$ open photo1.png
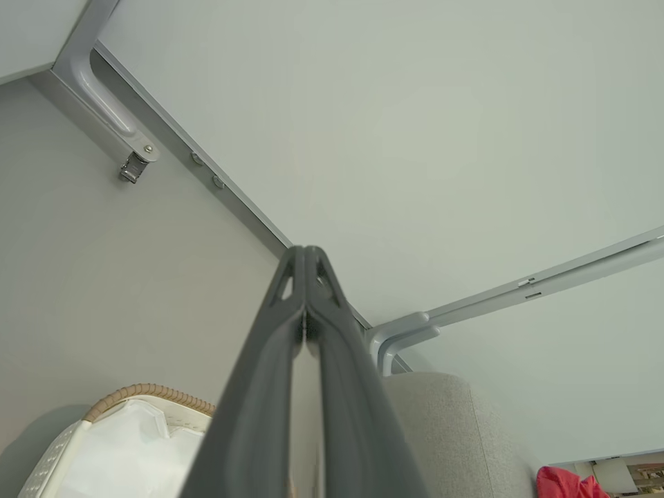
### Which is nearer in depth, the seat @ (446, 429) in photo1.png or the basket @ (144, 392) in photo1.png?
The basket

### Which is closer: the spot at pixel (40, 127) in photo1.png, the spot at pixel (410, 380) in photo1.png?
The spot at pixel (40, 127) in photo1.png

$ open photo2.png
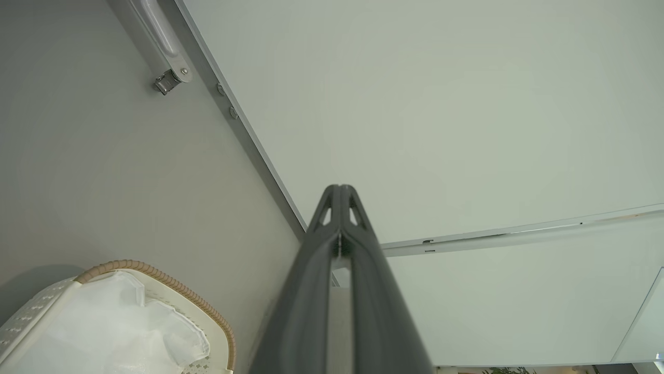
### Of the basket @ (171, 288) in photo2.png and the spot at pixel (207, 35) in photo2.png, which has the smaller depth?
The basket @ (171, 288) in photo2.png

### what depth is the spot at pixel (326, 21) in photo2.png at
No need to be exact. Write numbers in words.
Sixty centimetres

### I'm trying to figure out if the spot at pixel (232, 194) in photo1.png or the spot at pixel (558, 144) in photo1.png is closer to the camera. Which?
The spot at pixel (558, 144) in photo1.png

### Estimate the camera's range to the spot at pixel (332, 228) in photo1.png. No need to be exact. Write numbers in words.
Eighty-five centimetres

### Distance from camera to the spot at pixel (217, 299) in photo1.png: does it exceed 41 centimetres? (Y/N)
Y

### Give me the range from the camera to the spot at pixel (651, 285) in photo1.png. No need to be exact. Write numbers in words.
Eighty-four centimetres

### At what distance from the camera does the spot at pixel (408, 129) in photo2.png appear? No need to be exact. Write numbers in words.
Seventy-one centimetres

